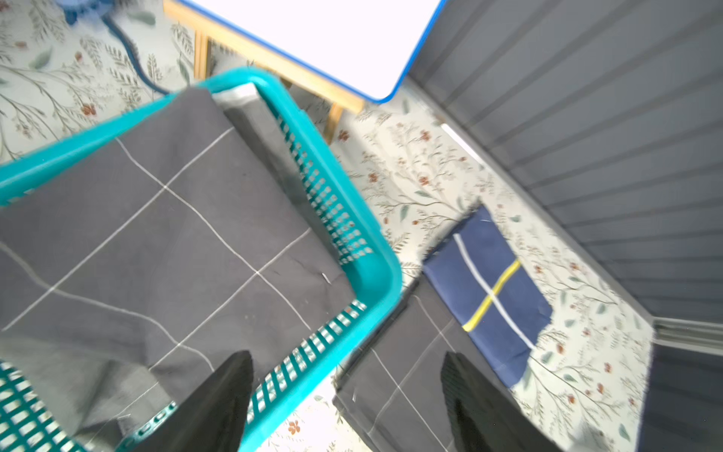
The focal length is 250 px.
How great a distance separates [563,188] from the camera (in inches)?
17.72

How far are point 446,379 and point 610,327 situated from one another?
1.983ft

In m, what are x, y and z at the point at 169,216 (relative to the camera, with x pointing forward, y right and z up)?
(0.210, -0.150, 0.004)

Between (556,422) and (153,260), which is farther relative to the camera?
(556,422)

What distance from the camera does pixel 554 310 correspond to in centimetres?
44.3

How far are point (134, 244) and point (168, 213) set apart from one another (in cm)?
3.4

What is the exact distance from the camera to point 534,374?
40.7cm

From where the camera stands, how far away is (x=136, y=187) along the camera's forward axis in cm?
19.9

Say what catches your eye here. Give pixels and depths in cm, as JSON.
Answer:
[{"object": "folded dark grey pillowcase", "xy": [156, 243], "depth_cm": 20.9}]

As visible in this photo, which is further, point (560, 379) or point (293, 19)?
point (560, 379)

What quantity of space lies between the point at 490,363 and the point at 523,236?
0.712 ft

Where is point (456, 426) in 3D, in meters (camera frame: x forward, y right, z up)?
(0.086, 0.036, -0.065)

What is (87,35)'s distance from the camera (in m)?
0.304

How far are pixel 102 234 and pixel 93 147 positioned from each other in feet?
0.207

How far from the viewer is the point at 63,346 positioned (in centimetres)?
18.8

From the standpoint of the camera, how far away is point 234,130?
0.723 feet

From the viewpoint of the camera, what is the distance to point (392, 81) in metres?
0.280

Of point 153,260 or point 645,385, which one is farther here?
point 645,385
